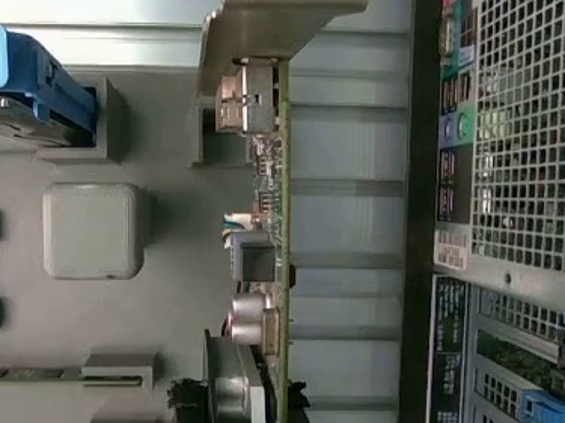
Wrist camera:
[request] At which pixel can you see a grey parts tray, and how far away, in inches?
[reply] [163, 160], 12 inches
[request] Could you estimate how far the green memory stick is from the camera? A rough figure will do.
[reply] 11 inches
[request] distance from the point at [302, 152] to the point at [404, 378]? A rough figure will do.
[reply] 5 inches
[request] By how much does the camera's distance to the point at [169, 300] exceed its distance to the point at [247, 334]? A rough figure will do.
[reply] 7 inches
